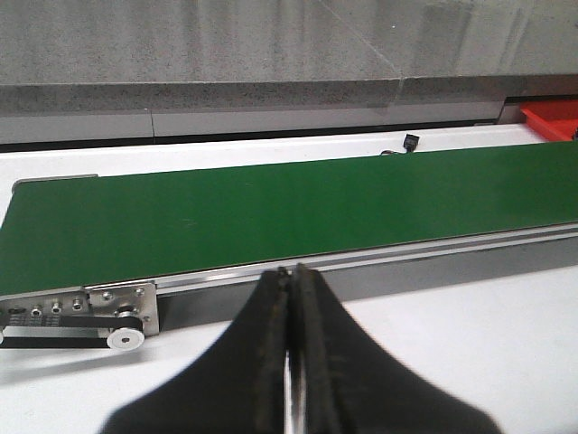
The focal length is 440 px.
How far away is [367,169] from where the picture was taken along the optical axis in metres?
0.512

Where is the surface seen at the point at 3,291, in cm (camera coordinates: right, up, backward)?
(-21.6, -7.1, -33.7)

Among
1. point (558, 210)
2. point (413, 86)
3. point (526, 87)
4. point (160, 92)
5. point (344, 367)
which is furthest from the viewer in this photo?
point (526, 87)

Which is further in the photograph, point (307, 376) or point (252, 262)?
point (252, 262)

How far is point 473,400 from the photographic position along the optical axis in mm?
375

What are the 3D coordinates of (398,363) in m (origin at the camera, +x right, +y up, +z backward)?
(0.018, -0.027, -0.073)

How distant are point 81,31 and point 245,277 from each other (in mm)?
565

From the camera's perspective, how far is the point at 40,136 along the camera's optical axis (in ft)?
2.005

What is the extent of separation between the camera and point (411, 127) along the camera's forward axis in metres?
0.760

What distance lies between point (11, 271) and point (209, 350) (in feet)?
1.133

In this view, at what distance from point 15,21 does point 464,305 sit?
0.803 metres

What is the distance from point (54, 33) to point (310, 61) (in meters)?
0.408

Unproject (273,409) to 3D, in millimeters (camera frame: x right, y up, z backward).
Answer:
(-2, -30, -63)

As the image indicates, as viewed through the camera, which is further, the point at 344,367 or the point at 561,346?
the point at 561,346

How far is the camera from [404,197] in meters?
0.474

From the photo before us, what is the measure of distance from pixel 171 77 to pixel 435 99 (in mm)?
412

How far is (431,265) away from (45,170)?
49.4 cm

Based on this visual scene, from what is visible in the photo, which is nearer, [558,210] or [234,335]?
[234,335]

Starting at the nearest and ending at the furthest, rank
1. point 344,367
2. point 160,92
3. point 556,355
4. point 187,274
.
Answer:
point 344,367 → point 187,274 → point 556,355 → point 160,92

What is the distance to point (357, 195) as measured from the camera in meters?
0.471

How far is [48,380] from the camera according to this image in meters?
0.358

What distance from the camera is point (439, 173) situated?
517mm

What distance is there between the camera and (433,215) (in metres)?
0.453
